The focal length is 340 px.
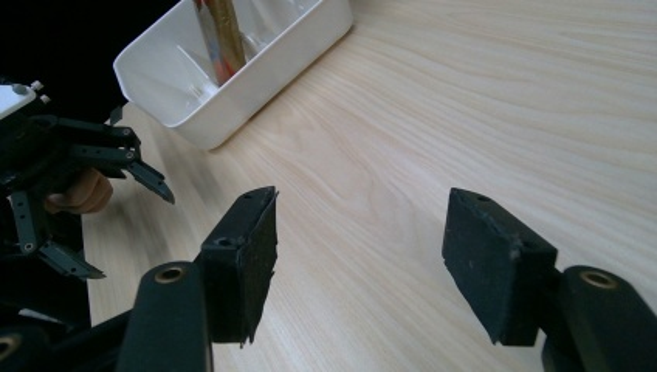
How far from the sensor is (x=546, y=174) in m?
0.19

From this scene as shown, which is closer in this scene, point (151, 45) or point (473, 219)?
point (473, 219)

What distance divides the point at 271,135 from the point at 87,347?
27.5cm

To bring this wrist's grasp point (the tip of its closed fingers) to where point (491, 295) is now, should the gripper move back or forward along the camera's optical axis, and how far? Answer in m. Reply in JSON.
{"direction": "back", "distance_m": 0.035}

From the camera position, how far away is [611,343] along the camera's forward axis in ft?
0.17

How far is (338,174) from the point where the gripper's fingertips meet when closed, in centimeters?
14.8

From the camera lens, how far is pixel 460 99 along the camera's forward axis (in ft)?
0.81

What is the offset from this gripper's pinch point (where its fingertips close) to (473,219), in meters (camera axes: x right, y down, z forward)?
(0.028, 0.002, -0.028)

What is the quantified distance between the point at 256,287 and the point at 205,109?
26.5cm

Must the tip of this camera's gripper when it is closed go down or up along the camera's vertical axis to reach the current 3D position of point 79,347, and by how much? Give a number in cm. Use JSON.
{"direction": "down", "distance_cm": 2.2}

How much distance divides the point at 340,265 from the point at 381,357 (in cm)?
6.0

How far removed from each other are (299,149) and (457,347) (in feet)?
0.63

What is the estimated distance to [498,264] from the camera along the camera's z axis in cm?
7.4

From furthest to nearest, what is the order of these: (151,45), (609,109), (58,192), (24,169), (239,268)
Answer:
(151,45)
(58,192)
(24,169)
(609,109)
(239,268)

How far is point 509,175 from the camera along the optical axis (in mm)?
199

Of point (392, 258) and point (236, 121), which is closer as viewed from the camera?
point (392, 258)

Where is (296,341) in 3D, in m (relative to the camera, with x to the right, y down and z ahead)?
(-0.019, 0.094, 0.202)

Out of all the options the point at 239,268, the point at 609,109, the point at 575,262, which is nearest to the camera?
the point at 239,268

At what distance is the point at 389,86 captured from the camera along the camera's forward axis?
28.8 cm

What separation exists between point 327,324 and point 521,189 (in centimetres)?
13.7

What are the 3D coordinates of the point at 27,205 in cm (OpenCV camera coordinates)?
(-21.5, 1.4, 23.9)

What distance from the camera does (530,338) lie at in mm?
73

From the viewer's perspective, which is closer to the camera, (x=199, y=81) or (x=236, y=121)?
(x=236, y=121)

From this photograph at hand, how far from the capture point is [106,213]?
38.6 cm

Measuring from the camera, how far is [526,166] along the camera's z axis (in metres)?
0.20

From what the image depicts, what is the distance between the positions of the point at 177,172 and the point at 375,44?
9.69 inches

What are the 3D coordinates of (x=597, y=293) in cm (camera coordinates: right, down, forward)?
(4.9, 2.0, 6.0)
